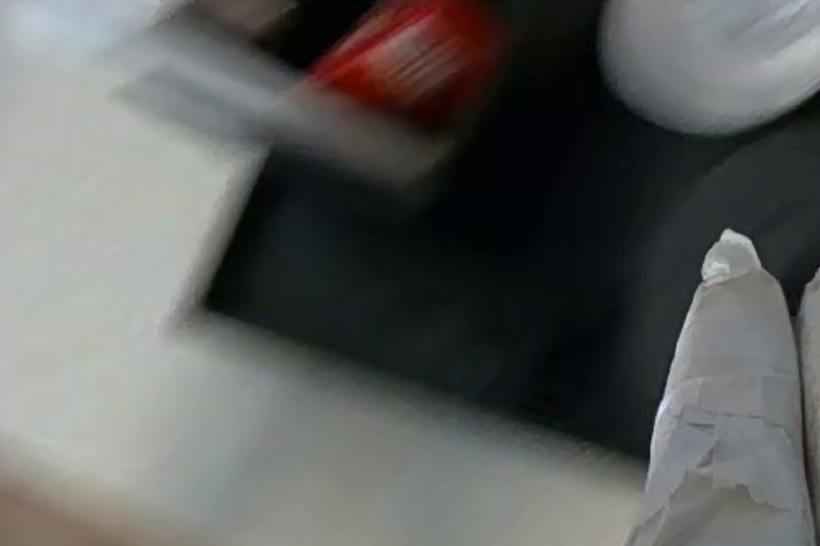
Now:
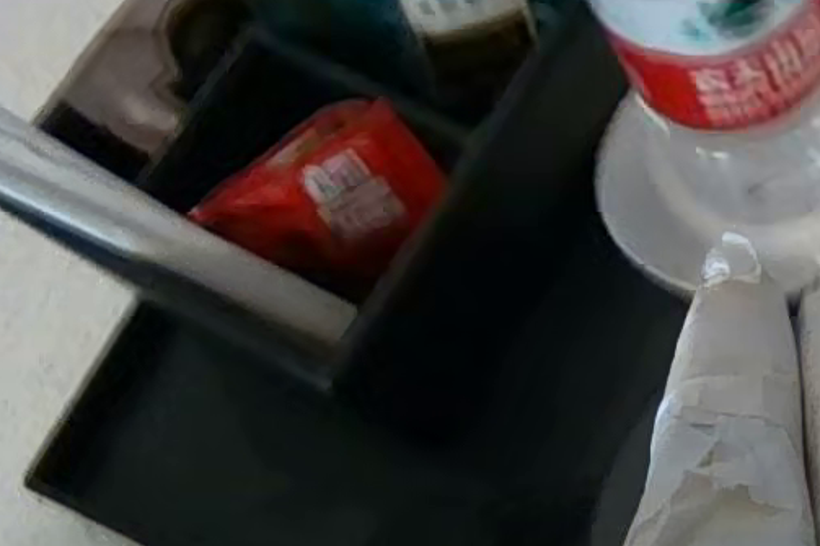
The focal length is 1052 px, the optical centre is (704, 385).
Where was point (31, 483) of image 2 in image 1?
[195, 310]
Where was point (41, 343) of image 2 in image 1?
[181, 205]
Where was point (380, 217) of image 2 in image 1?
[447, 74]
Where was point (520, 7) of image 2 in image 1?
out of view
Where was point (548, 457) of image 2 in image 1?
[594, 258]
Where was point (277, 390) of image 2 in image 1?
[377, 225]
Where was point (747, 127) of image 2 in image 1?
out of view
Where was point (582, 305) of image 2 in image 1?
[613, 136]
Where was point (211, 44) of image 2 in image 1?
out of view
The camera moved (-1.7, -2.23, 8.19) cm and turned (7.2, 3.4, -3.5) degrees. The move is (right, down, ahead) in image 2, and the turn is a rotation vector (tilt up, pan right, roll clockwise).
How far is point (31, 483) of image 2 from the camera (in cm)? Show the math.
In image 1: (195, 310)
Lens distortion: small
Without the rotation = (195, 310) rotated by (-7.2, -3.4, 3.5) degrees = (119, 408)
Shift in x = 119 − 31 = 88 px
Pixels from centre = 119 − 704 = -585 px
Depth = (focal length × move right − pixels from centre × move ahead) / shift = (1052 × (-1.7) − (-585) × 8.19) / 88 = (-1788.4 − (-4791.15)) / 88 = 3002.75 / 88 = 34.1 cm
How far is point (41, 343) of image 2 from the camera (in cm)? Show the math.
In image 1: (181, 205)
Lens distortion: small
Without the rotation = (181, 205) rotated by (-7.2, -3.4, 3.5) degrees = (118, 301)
Shift in x = 118 − 41 = 77 px
Pixels from centre = 118 − 704 = -586 px
Depth = (focal length × move right − pixels from centre × move ahead) / shift = (1052 × (-1.7) − (-586) × 8.19) / 77 = (-1788.4 − (-4799.34)) / 77 = 3010.94 / 77 = 39.1 cm
